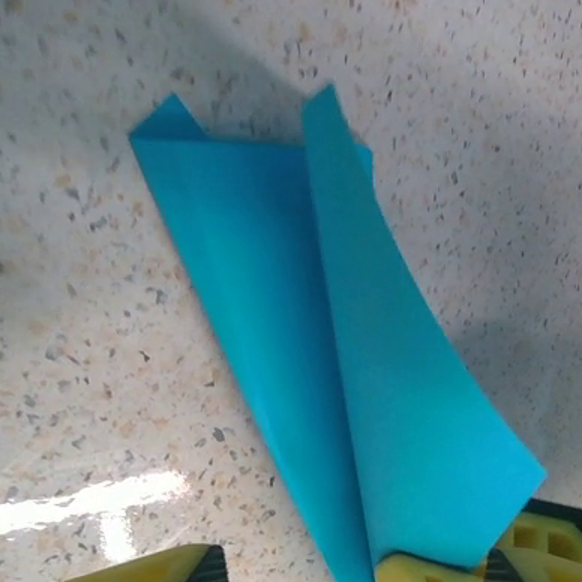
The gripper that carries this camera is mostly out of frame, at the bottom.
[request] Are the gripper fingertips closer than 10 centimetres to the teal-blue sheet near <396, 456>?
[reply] yes
